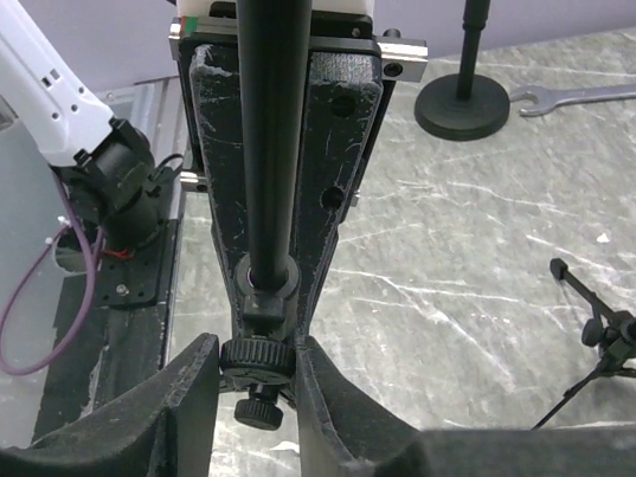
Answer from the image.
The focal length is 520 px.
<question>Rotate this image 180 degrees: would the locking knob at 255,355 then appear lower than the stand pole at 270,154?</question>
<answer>No.</answer>
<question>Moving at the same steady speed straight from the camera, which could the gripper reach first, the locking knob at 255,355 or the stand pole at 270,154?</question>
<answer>The stand pole.</answer>
